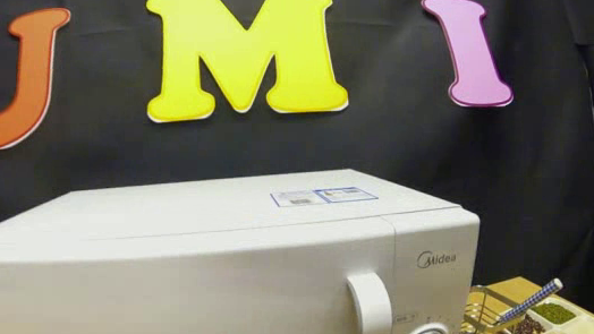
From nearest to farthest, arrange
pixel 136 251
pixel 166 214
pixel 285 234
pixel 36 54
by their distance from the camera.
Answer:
pixel 136 251 < pixel 285 234 < pixel 166 214 < pixel 36 54

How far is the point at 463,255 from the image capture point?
22.6cm

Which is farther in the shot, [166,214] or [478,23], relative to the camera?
[478,23]

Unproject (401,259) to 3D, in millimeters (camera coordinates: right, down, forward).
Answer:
(67, 65, 215)

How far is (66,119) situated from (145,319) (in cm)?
46.9

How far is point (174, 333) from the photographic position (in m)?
0.187

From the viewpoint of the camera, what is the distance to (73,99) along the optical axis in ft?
1.654

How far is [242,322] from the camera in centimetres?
19.6

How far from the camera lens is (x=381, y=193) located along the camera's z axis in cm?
31.6

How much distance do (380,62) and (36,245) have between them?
63.4cm

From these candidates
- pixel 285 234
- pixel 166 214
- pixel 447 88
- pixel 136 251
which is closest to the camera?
pixel 136 251

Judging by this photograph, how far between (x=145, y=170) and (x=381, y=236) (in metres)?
0.448

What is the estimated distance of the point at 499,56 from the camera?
69.2 cm

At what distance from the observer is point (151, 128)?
0.550m

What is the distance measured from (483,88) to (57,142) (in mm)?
810

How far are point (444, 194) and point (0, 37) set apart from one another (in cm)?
90.6

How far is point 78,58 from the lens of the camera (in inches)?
19.94

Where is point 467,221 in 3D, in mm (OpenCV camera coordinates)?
(116, 38, 224)

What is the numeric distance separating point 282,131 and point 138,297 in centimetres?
46.0

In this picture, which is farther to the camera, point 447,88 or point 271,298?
point 447,88

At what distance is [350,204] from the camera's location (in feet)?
0.890

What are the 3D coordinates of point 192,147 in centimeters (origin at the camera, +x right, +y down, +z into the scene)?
(-16.9, -3.8, 57.0)

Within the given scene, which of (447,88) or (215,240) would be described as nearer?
(215,240)
